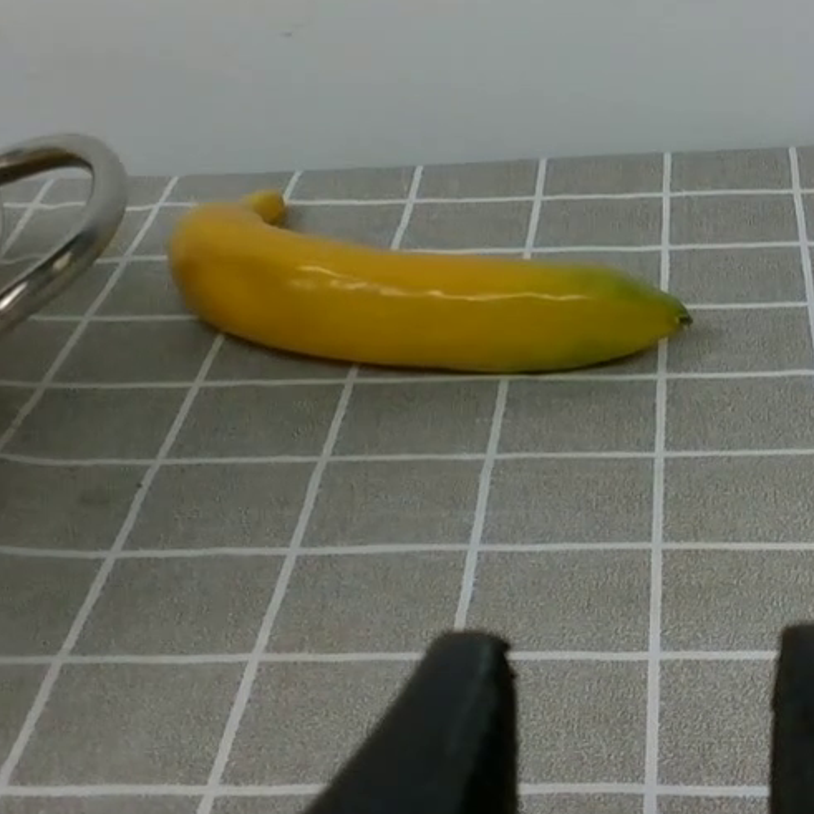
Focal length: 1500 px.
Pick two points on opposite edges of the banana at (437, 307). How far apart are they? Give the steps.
True size ~ 16.0 cm
Endpoints: (170, 246), (634, 352)
Size in pixels = sqrt((634 - 170)**2 + (352 - 246)**2) = 476 px
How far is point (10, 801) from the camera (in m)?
0.32
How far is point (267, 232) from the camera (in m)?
0.48
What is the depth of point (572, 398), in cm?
44.8
